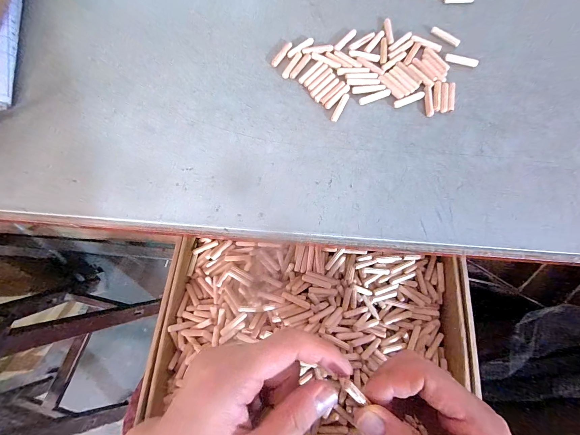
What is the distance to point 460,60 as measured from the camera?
9.85 inches

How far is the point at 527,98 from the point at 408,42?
11.8cm

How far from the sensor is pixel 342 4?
27.1 centimetres

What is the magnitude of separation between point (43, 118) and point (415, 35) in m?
0.355

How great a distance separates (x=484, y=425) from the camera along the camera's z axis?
152 millimetres

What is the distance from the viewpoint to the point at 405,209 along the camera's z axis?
0.214m

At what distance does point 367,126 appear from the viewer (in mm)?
234

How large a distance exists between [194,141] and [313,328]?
0.204 metres

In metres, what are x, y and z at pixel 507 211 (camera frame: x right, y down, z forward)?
(0.175, -0.004, 0.216)

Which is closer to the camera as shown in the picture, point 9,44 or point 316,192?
point 316,192

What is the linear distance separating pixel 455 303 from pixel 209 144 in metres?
0.273

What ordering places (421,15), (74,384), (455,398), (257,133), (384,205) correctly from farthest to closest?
(74,384)
(421,15)
(257,133)
(384,205)
(455,398)

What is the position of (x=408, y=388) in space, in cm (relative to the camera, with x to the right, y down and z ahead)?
(7.6, 10.9, 17.0)

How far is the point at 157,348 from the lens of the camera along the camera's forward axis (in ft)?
0.861

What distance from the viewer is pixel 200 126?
0.239 metres

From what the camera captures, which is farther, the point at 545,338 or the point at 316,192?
the point at 545,338

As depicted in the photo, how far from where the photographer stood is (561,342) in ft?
1.575

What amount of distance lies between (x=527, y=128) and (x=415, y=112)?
0.319ft

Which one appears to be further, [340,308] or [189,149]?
[340,308]

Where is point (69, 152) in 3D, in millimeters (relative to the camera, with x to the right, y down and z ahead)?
(-193, -57, 234)

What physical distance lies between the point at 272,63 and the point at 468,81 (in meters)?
0.184

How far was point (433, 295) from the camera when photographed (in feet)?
0.910

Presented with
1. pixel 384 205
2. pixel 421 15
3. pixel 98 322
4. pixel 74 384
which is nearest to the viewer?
pixel 384 205
